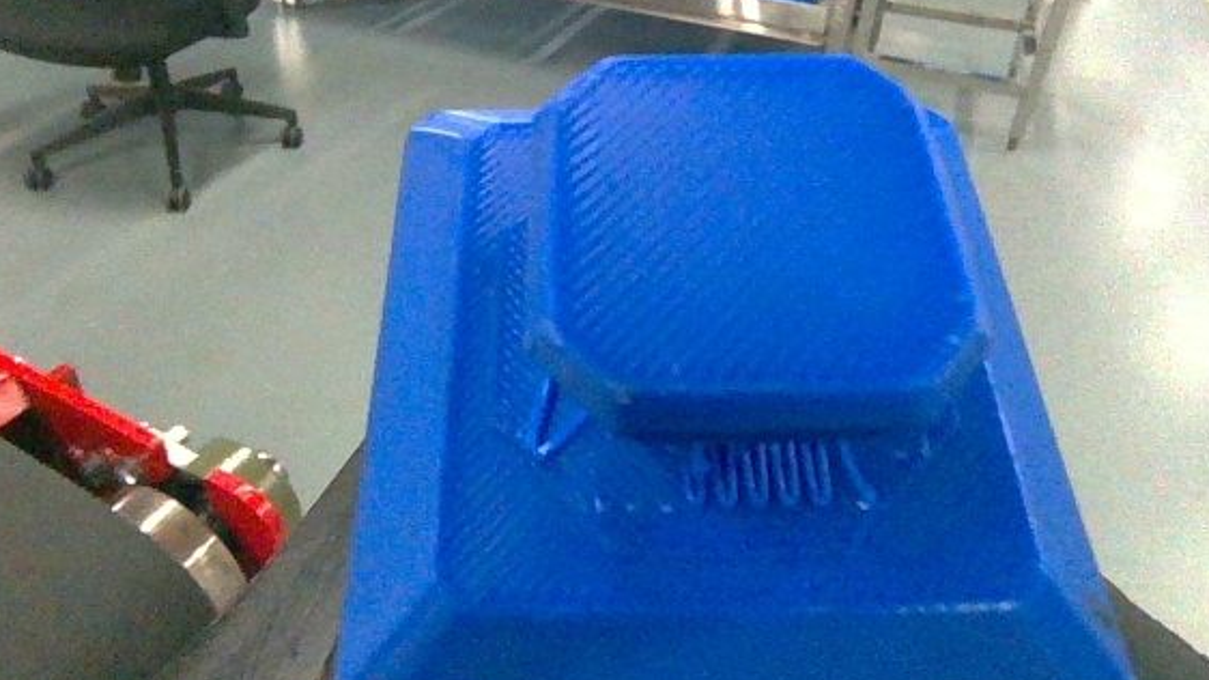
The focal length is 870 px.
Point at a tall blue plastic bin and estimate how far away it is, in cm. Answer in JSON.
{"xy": [710, 448], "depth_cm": 6.1}
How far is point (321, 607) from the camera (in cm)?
6.9
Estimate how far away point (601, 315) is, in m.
0.061
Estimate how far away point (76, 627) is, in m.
0.350
